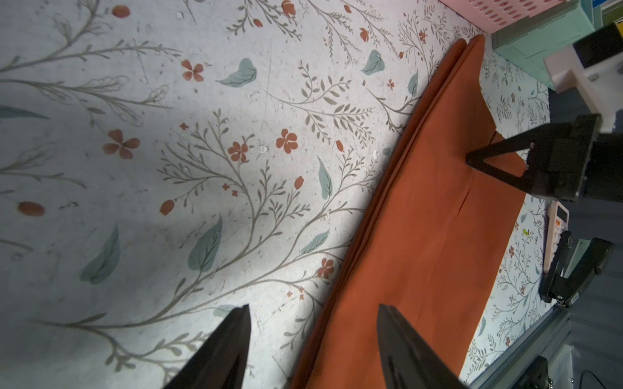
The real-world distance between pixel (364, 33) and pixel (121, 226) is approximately 23.2 cm.
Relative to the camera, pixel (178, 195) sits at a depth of 12.3 cm.
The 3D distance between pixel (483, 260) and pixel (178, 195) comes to 35.8 cm.
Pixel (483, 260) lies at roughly 29.2 cm from the camera.
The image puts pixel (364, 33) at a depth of 20.3 cm.
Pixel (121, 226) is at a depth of 11.0 cm.
